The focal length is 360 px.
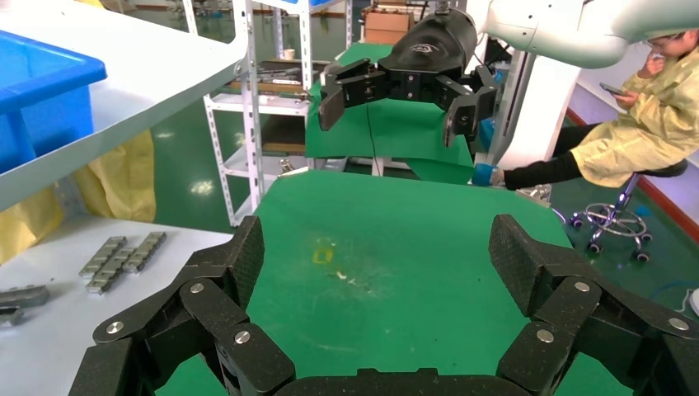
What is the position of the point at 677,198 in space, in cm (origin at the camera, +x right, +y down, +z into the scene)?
(189.9, -2.3, 206.6)

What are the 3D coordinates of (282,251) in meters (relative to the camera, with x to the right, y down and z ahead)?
(-0.112, 0.080, 0.589)

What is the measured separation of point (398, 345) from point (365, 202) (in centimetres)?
31.9

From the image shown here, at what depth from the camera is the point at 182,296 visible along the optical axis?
4.06 inches

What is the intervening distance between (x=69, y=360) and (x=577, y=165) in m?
1.848

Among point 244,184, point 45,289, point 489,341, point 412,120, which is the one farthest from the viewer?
point 244,184

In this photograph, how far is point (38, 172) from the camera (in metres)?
0.266

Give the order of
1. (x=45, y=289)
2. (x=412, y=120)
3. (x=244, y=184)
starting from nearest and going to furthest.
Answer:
(x=45, y=289), (x=412, y=120), (x=244, y=184)

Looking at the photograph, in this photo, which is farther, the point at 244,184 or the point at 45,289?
the point at 244,184

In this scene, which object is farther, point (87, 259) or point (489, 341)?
point (87, 259)

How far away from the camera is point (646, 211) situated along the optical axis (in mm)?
2149

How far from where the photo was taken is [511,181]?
171.0 cm

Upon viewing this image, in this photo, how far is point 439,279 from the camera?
21.83 inches

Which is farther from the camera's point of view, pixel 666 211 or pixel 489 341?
pixel 666 211

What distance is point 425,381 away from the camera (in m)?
0.072

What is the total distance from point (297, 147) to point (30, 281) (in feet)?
4.077

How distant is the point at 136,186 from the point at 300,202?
38.9 centimetres

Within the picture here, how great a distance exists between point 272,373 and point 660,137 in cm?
183.9

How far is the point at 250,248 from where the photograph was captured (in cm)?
13.9

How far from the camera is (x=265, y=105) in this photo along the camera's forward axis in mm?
1414

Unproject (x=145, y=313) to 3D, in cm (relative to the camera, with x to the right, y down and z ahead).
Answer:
(-5.7, 3.1, 9.8)

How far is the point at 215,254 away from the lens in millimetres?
126

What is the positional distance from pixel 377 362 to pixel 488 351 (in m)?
0.145
